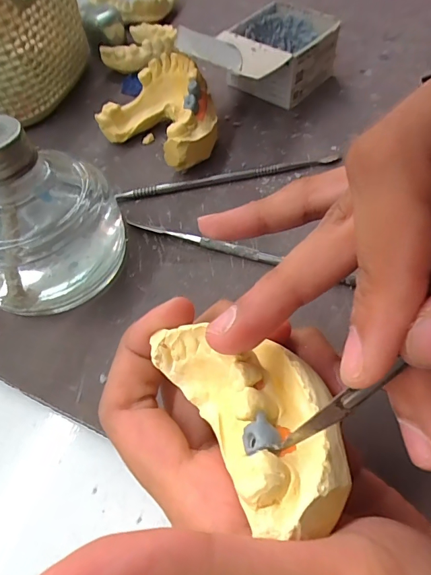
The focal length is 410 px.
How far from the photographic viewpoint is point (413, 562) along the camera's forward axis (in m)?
0.080

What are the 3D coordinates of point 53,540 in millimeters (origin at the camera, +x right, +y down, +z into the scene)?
(-57, 89, 143)

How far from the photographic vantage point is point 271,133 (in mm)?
258

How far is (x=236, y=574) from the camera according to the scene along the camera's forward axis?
67 millimetres

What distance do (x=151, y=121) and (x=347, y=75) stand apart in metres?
0.146

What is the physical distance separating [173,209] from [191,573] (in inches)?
7.37

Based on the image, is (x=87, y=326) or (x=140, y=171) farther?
(x=140, y=171)

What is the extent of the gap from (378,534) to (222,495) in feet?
0.116

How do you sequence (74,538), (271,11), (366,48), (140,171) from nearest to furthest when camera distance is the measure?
(74,538), (140,171), (271,11), (366,48)

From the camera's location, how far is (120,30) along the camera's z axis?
0.316 m

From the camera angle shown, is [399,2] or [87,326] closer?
[87,326]

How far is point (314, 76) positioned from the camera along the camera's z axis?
0.272 m

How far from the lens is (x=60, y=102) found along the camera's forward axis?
0.925 ft

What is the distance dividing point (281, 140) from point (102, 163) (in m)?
0.112

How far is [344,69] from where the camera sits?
0.295 meters

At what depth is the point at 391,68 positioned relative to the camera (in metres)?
0.295

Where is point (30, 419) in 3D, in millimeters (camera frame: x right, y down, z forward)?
(-76, 54, 168)

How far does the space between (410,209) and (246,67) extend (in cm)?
22.6

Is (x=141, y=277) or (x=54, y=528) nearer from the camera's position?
(x=54, y=528)

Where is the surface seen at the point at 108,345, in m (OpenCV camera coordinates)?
(-0.048, 0.026, 0.182)

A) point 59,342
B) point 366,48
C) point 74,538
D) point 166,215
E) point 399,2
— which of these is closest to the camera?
point 74,538

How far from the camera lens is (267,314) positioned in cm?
9.8
